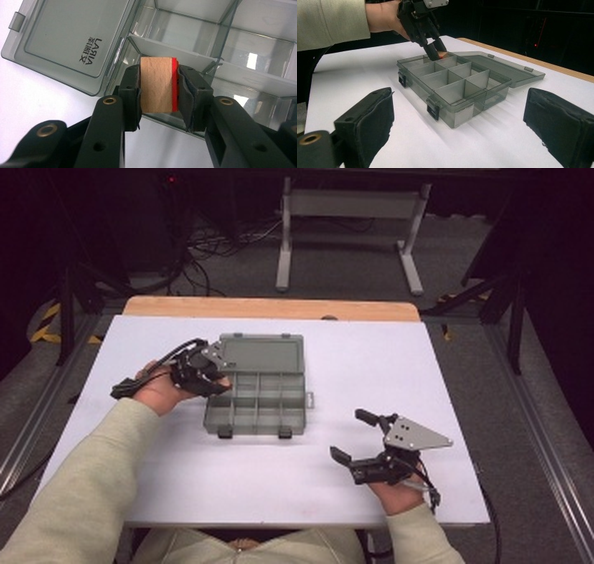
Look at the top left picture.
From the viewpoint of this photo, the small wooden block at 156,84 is 3.5in away.
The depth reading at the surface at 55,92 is 6.2in.
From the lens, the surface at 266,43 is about 5.1in away.
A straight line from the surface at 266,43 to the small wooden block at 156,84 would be 4.4in long.
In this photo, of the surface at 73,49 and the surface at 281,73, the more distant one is the surface at 73,49.
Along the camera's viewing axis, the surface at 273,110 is 4.8in out.
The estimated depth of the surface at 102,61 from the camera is 5.4in.
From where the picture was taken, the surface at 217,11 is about 4.8in away.
